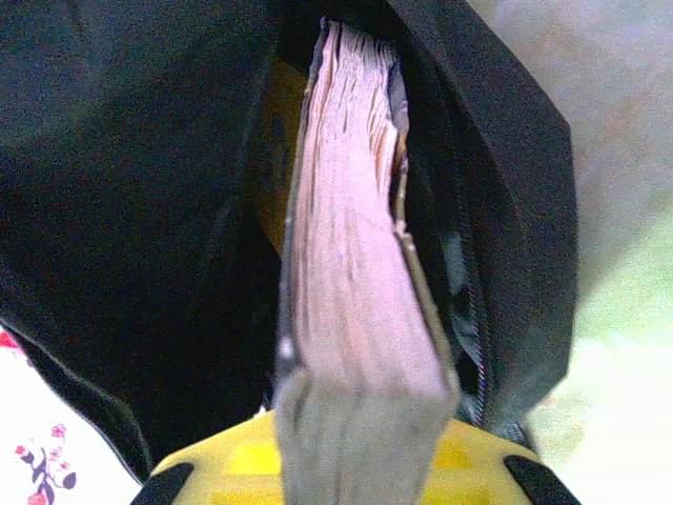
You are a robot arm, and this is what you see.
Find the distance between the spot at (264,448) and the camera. 7.2 cm
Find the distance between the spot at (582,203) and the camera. 17.2 cm
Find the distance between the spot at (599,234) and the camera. 16.7 cm
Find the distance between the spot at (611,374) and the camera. 16.4 cm
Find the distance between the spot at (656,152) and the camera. 15.0 cm
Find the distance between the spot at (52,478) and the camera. 57.9 cm
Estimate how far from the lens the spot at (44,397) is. 59.4 cm
